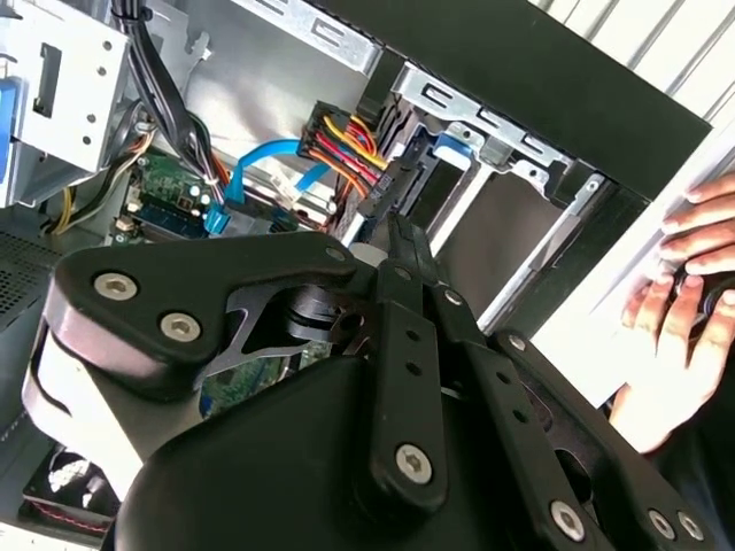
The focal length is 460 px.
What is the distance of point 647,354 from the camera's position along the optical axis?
0.41 meters

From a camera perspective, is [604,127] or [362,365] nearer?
[362,365]

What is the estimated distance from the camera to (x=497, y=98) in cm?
17.2

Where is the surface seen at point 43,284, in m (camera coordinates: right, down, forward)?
(-0.226, 0.009, 0.315)

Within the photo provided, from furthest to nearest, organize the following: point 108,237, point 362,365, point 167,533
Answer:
point 108,237
point 362,365
point 167,533

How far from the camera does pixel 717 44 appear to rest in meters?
0.33

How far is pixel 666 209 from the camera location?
387mm

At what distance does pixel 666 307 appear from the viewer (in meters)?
0.39

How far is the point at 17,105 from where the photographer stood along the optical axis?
0.18 metres

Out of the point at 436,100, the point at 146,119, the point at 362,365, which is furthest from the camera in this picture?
the point at 146,119

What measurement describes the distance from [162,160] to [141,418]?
0.32 metres

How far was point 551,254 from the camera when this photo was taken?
8.29 inches

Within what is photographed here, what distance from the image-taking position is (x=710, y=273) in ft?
1.22

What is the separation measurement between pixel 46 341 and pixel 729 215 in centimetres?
44.8

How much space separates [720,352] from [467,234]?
0.23 metres

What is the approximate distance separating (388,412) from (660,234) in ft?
1.37

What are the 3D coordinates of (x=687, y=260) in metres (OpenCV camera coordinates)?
(0.277, -0.010, 0.388)

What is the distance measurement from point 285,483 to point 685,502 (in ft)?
0.27

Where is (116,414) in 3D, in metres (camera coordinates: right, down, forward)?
(-0.037, 0.021, 0.067)

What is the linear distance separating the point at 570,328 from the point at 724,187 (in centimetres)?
17.4

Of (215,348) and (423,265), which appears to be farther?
(423,265)

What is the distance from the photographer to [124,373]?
70mm
